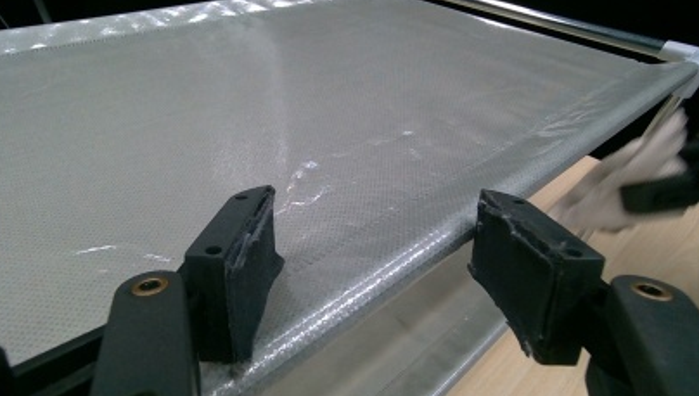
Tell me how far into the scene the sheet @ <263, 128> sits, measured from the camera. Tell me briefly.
I'd say 0.224 m.
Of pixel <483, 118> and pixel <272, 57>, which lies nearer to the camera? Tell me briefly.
Going with pixel <483, 118>.
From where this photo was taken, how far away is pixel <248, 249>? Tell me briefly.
Its depth is about 0.079 m.
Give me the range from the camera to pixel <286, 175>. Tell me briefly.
Depth: 0.189 m.
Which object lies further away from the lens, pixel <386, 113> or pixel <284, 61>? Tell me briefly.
Pixel <284, 61>, I'd say.
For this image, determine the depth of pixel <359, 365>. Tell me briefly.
It's 0.265 m away.
